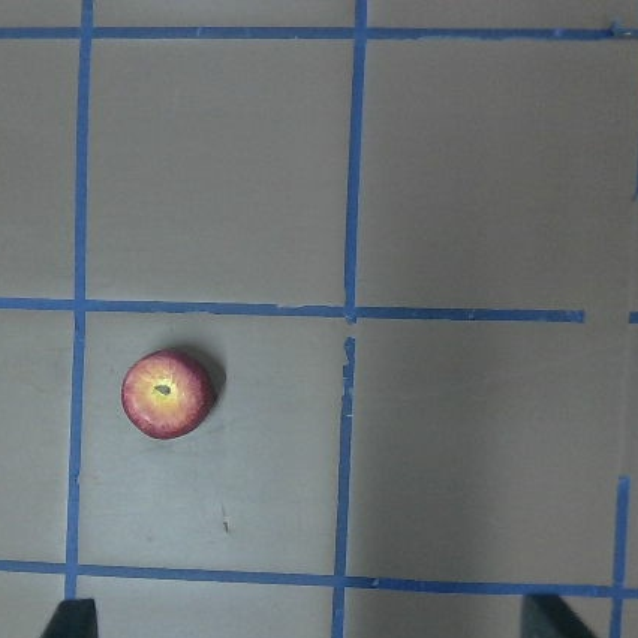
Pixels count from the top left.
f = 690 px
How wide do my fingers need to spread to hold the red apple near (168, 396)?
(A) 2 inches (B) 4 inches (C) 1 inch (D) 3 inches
D
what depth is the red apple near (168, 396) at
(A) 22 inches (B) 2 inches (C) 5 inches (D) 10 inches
A
